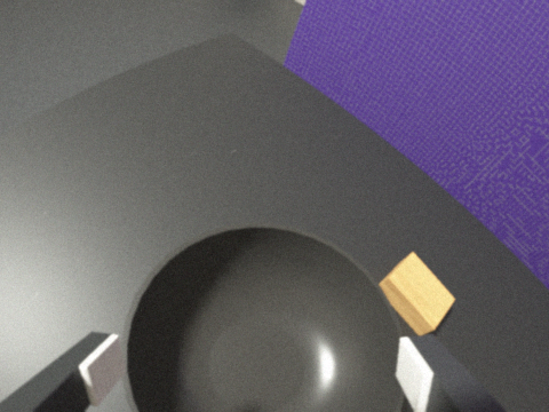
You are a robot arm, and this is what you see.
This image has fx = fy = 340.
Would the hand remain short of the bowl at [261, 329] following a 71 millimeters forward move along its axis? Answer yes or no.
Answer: yes
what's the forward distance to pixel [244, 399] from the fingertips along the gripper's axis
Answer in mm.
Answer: 79 millimeters
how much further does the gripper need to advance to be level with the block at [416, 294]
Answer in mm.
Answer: 140 millimeters
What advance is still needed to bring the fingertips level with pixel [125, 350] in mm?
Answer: 40 millimeters
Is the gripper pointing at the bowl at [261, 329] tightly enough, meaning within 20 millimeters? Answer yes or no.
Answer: no
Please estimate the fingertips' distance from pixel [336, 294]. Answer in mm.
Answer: 124 millimeters
